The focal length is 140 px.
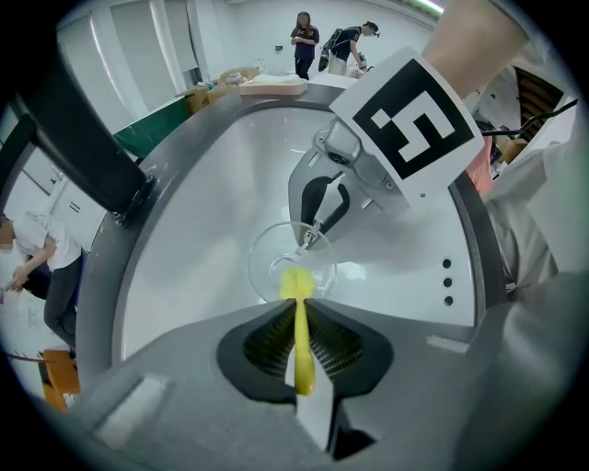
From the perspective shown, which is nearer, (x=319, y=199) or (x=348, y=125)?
(x=348, y=125)

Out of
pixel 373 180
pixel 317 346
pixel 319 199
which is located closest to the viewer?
pixel 317 346

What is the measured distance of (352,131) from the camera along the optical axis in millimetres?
77

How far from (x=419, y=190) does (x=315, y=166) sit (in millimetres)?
91

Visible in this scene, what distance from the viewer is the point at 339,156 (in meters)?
0.098

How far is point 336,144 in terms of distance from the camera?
87 mm

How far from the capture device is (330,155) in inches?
3.98

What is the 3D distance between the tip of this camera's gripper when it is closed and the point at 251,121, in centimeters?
24.3

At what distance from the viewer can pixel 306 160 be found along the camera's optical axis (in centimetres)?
13.0

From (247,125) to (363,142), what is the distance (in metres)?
0.182

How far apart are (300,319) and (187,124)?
295mm

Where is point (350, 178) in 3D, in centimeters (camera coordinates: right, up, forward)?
(4.8, 4.8, 11.6)

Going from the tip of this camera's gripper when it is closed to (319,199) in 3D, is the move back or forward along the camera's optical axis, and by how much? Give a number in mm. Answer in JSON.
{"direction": "forward", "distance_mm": 55}

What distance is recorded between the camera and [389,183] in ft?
0.320

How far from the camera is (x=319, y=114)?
184 mm

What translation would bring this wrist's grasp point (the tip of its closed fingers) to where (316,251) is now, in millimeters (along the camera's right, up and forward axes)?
(18, 26, 72)

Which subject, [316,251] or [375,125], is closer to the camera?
[375,125]

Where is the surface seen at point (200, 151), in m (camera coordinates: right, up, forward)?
(-0.109, 0.090, 0.126)

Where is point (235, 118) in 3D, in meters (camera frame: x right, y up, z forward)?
(-0.088, 0.161, 0.156)

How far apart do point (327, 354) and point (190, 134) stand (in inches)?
10.76

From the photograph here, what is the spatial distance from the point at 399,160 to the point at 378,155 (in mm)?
14

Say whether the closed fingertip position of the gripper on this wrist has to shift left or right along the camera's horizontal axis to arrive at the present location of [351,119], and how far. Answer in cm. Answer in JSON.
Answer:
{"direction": "right", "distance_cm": 2.6}

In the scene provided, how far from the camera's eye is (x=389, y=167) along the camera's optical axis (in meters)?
0.074

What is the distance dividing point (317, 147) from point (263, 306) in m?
0.135

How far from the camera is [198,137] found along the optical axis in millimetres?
133

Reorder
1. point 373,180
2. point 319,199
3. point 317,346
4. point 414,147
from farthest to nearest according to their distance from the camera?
point 319,199 > point 373,180 > point 317,346 > point 414,147

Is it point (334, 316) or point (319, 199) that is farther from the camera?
point (319, 199)
